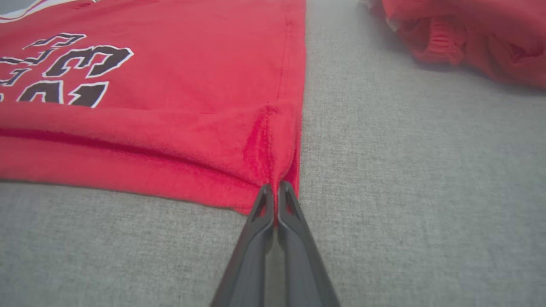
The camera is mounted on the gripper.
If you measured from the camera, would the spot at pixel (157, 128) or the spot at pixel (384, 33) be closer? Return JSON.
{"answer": "spot at pixel (157, 128)"}
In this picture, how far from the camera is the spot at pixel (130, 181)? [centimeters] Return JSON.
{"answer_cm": 11.7}
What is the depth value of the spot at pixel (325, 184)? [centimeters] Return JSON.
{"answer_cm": 11.4}
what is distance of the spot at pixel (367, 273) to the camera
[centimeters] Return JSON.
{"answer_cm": 8.8}
